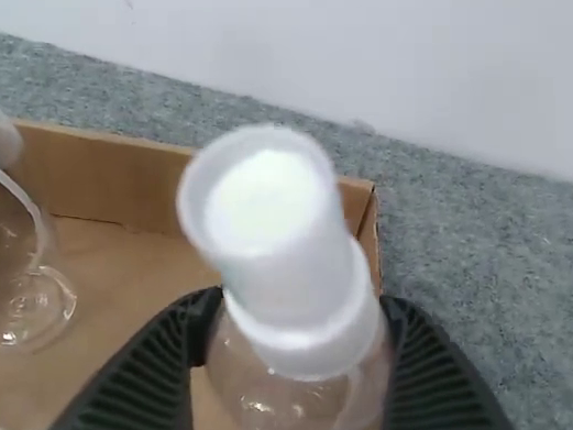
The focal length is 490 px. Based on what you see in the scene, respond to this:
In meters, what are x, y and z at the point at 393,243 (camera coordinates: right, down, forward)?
(0.051, 0.014, 0.235)

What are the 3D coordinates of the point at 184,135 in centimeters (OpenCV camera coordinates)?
(-5.4, -4.2, 26.5)

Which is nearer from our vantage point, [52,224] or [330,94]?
[52,224]

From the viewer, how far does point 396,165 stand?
26.5cm

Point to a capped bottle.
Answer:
[282,312]

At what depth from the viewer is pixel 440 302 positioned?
0.720ft

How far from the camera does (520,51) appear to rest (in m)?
0.230

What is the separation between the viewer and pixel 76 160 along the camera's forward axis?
197 mm

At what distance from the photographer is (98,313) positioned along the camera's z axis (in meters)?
0.201

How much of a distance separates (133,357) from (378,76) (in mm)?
207

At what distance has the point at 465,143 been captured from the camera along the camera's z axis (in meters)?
0.276

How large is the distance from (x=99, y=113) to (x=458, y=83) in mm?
189

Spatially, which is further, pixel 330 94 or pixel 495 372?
pixel 330 94

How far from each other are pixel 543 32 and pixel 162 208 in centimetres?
18.8

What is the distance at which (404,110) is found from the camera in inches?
10.72

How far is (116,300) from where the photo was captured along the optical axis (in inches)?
8.06

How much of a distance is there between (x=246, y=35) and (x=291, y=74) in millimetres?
31
